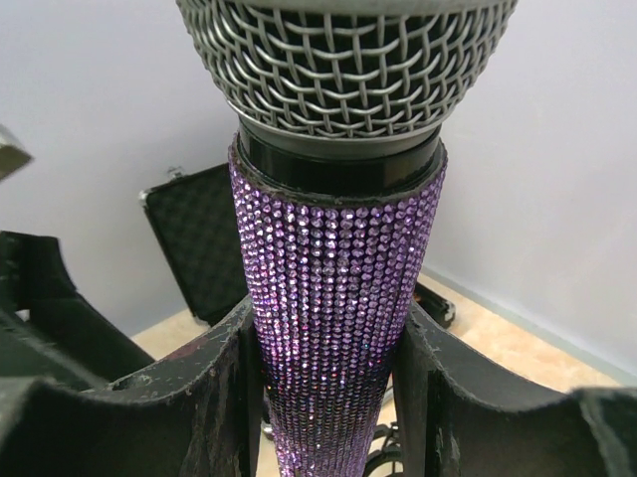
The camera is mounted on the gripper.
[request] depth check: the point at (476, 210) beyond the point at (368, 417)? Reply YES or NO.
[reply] YES
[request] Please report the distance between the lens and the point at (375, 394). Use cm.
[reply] Roughly 11.6cm from the viewpoint.
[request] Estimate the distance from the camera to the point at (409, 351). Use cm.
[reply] Somewhere near 10.1cm.
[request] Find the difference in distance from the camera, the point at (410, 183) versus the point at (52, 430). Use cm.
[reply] The point at (410, 183) is 3.3cm farther back.
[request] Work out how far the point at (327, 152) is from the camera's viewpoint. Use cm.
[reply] Depth: 6.6cm.
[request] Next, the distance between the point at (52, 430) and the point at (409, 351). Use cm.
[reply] 7.7cm or so.
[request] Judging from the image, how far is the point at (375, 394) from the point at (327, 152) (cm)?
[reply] I get 7.7cm.
